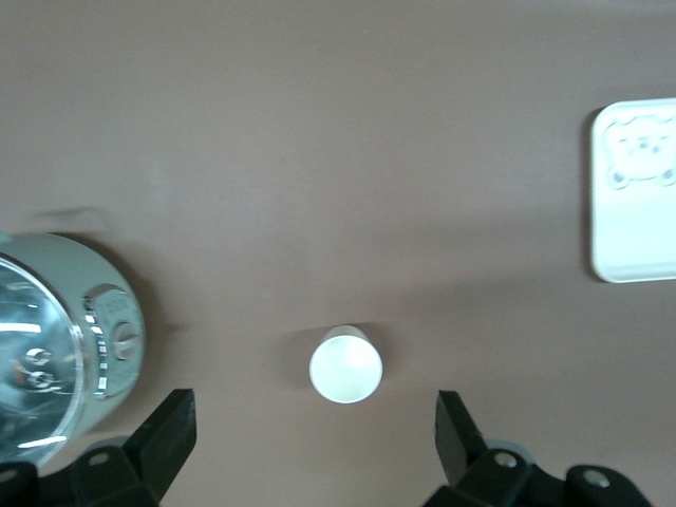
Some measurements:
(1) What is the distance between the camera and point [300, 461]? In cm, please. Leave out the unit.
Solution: 54.4
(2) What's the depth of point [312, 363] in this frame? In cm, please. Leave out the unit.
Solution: 45.0
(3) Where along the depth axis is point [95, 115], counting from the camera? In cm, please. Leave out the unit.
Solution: 49.8
